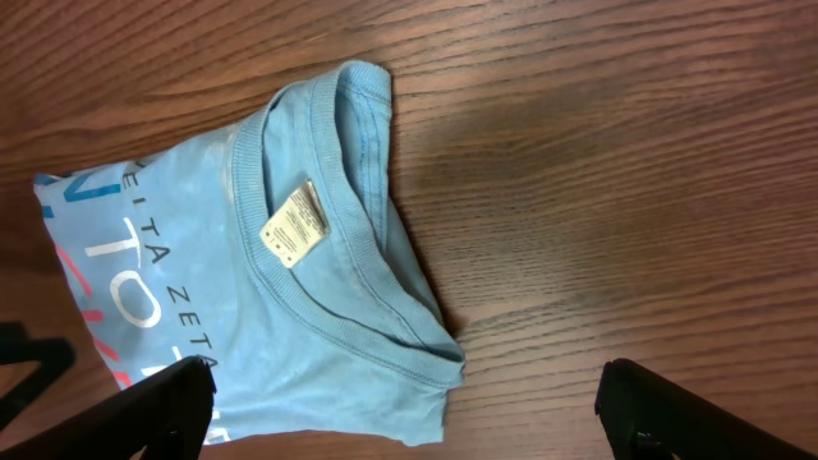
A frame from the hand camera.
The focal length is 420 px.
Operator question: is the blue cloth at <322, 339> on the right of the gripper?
No
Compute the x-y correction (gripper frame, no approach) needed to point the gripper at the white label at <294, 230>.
The in-plane displacement from the gripper axis to the white label at <294, 230> amounts to 5.9 centimetres to the left and 2.1 centimetres down.
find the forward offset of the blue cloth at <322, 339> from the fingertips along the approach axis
The blue cloth at <322, 339>: 12.3 centimetres.
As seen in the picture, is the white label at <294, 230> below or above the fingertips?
The white label at <294, 230> appears above the fingertips in the picture.
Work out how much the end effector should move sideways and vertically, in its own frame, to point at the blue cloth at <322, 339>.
The in-plane displacement from the gripper axis to the blue cloth at <322, 339> amounts to 4.9 centimetres to the left and 9.0 centimetres down.
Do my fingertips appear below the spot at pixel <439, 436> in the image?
No.
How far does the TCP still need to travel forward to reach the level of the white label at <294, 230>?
Still 12.6 centimetres.
